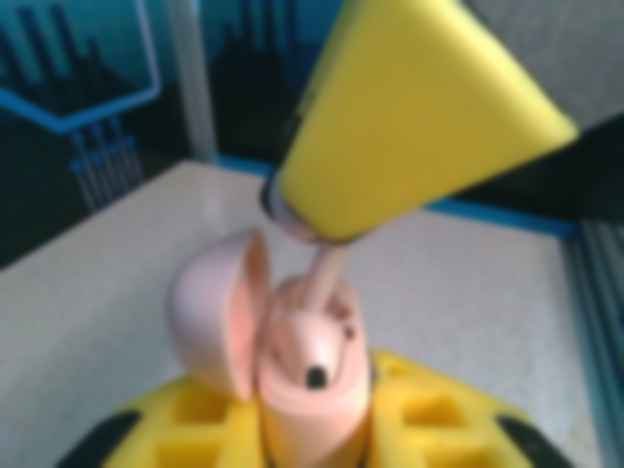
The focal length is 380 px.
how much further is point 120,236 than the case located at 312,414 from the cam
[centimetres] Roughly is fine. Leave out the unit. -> 52
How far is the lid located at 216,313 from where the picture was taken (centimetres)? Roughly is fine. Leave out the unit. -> 6
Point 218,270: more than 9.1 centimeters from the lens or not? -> No
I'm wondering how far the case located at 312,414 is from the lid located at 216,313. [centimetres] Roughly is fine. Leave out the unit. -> 2
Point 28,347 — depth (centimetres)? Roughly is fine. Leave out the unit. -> 41
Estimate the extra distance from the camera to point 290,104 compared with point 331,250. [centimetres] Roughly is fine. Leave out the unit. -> 65
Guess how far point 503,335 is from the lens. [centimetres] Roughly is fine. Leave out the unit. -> 42
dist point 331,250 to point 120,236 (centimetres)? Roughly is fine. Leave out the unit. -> 58
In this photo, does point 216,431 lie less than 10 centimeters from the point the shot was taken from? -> Yes
